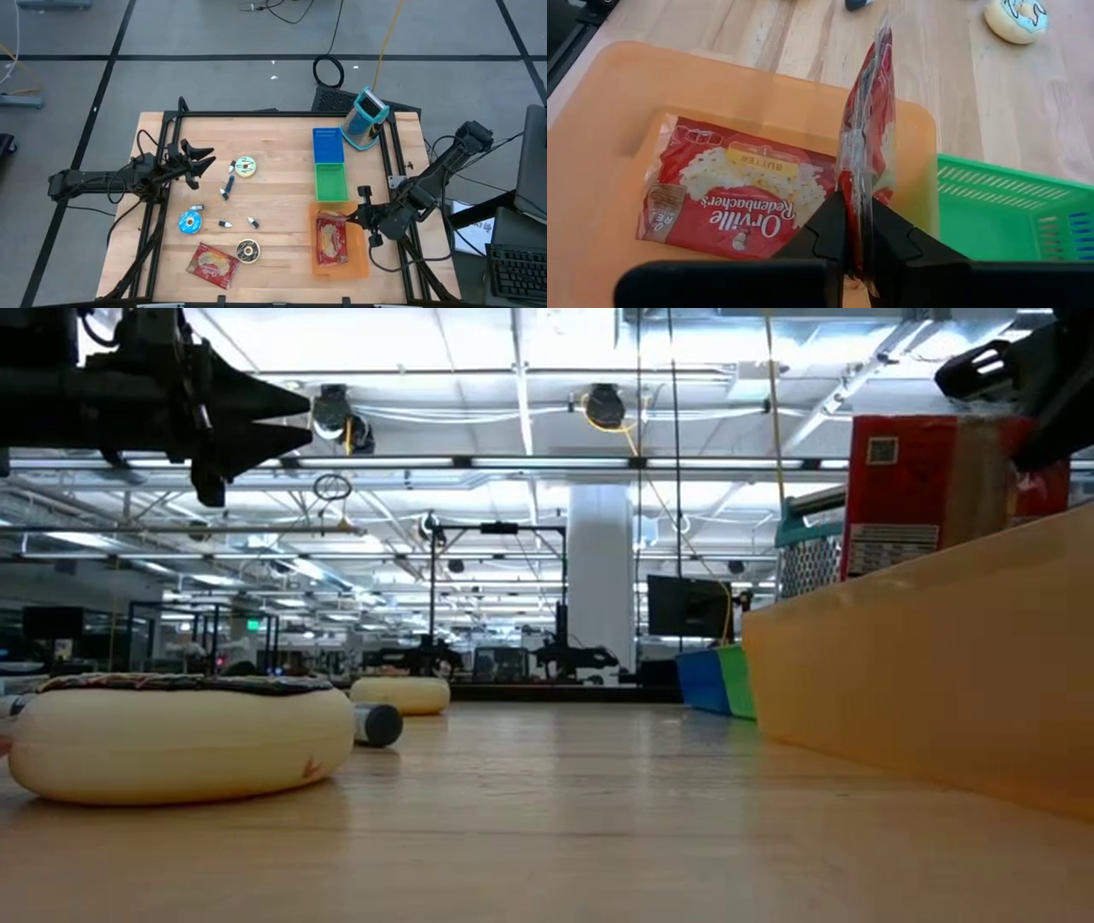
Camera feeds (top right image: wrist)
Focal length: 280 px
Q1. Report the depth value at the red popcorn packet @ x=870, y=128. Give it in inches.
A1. 3.5 in

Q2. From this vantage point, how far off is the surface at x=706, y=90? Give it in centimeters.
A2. 23.4 cm

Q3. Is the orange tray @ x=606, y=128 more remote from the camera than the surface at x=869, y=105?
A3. yes

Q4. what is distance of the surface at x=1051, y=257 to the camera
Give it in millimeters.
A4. 247 mm

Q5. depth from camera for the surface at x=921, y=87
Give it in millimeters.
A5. 318 mm

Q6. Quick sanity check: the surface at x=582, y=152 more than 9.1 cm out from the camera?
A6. yes

